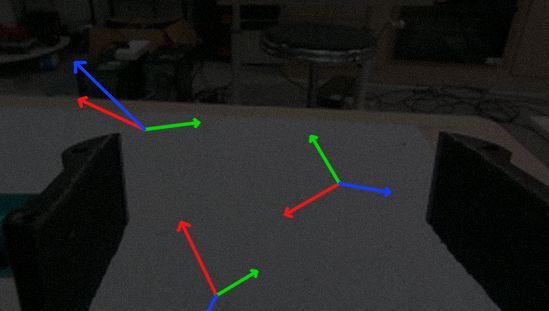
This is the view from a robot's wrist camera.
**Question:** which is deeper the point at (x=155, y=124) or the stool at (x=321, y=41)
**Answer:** The stool at (x=321, y=41) is more distant.

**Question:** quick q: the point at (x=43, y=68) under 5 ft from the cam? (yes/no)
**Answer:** no

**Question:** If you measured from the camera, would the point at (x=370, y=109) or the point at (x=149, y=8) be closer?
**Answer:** The point at (x=370, y=109) is in front.

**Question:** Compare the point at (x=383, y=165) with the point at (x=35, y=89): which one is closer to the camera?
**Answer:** The point at (x=383, y=165) is closer.

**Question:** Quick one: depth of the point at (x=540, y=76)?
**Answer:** I'd say 8.4 ft.

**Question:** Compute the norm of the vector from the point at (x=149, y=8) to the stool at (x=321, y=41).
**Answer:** roughly 8.1 ft

